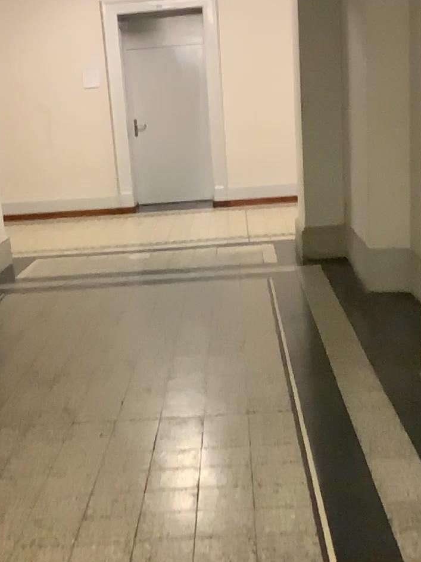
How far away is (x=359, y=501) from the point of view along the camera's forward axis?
129 inches

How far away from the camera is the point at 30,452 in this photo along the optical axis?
12.9 ft

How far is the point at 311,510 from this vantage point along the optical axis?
3224mm

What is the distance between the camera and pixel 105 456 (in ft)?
12.6
